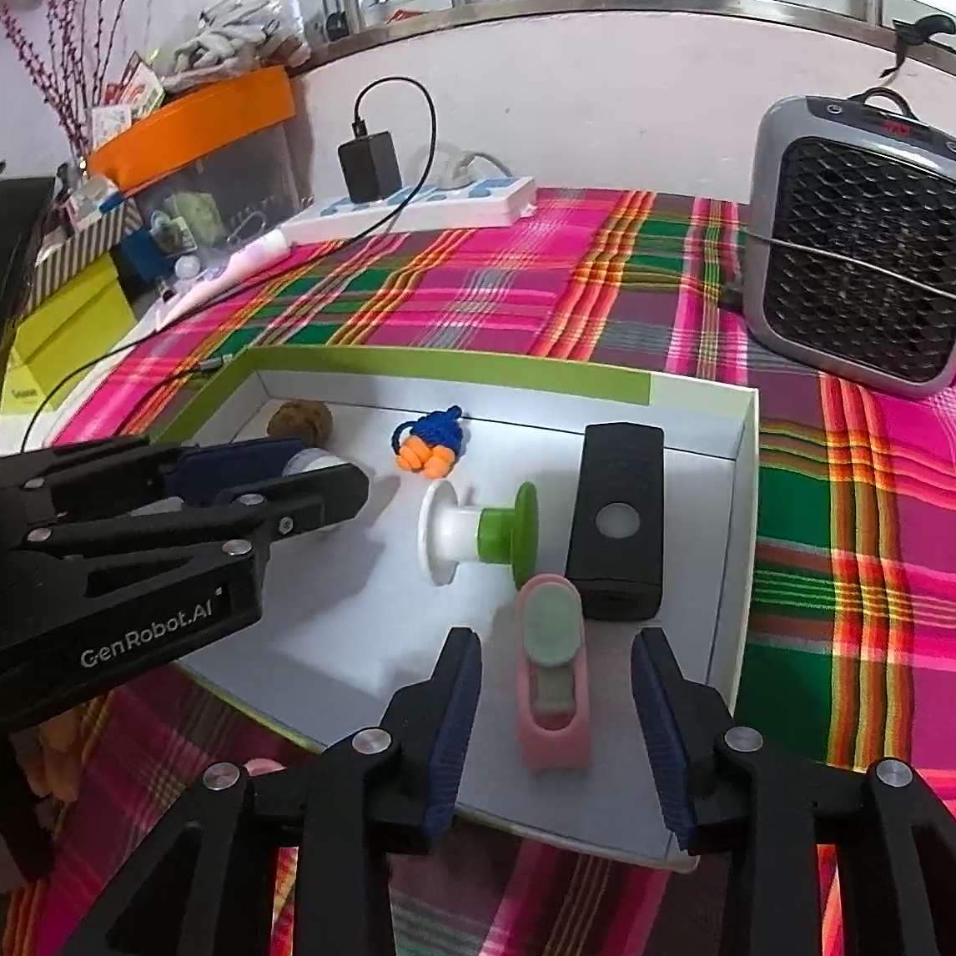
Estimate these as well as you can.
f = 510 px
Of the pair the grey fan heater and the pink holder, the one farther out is the grey fan heater.
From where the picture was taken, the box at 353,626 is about 0.157 m away.
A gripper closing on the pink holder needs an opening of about 0.017 m.
